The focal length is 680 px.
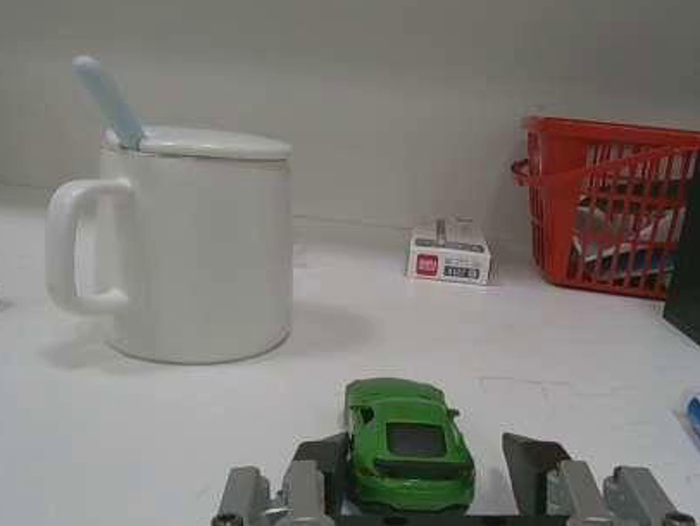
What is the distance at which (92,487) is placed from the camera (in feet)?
0.66

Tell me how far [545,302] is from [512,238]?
0.20m

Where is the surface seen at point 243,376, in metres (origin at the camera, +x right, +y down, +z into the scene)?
(-0.045, 0.049, 0.290)

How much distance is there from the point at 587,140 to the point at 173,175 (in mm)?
278

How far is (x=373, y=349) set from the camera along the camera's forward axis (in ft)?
1.09

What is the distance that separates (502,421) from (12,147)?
0.63 m

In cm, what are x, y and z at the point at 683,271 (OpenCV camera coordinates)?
(20.4, 0.5, 40.0)

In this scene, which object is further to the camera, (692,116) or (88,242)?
(692,116)

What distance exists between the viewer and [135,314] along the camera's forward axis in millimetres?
290

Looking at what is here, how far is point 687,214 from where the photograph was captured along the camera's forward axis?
15.79 inches

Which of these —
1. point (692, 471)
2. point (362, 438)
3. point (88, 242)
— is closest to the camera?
point (362, 438)

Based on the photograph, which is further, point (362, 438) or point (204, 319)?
point (204, 319)

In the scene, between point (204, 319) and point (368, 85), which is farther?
point (368, 85)

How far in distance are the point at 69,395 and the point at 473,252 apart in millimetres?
286

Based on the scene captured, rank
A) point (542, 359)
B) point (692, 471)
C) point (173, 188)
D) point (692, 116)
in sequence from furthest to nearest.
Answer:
point (692, 116)
point (542, 359)
point (173, 188)
point (692, 471)

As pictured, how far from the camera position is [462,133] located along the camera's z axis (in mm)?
622

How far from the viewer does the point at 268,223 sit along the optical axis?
30.2 centimetres

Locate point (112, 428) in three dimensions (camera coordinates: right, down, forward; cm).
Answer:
(-8.2, 5.8, 23.8)

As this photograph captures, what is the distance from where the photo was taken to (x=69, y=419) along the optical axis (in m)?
0.24

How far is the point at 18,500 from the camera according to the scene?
0.636 ft

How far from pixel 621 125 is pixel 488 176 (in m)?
0.12

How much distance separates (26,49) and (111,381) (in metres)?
0.53

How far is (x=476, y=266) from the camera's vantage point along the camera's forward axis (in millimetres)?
466
